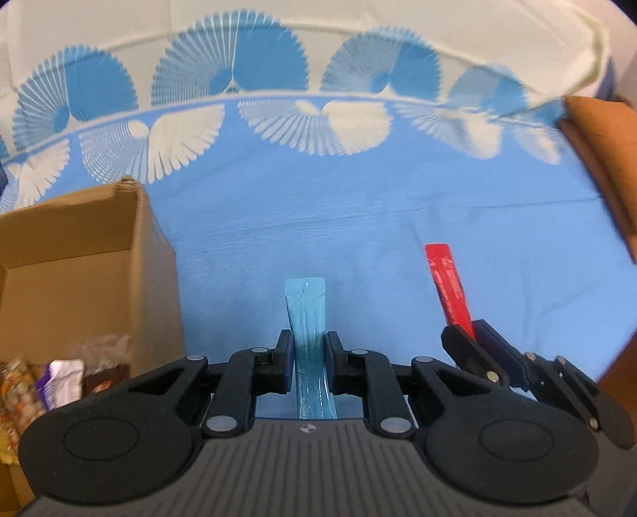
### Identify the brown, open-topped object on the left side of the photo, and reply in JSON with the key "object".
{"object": "cardboard box"}

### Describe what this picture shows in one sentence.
A black gripper holds a light blue stick-shaped packet over a blue and cream patterned cloth, with a red packet nearby and an open cardboard box of packaged items on the left.

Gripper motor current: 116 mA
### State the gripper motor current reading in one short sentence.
The gripper motor current is 116 mA.

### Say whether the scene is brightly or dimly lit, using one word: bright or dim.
bright

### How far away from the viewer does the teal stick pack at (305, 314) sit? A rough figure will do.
around 15cm

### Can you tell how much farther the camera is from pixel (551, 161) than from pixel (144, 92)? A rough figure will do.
around 16cm

